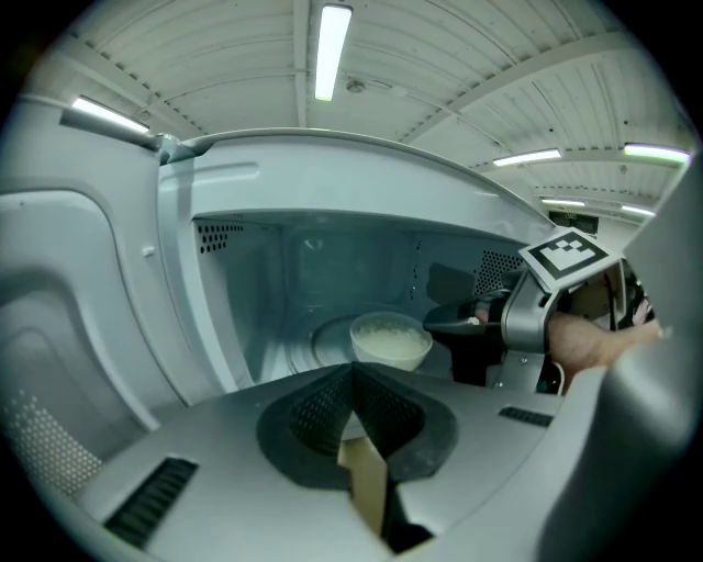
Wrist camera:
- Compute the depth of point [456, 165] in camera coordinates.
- Depth: 0.070 meters.
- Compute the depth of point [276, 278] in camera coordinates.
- Depth: 0.293 meters.
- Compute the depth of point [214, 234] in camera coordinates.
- Depth: 0.076 meters.
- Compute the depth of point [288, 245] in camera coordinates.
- Depth: 0.319 meters.
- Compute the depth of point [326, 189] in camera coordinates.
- Depth: 0.065 meters.
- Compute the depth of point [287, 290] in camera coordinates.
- Depth: 0.336 meters.
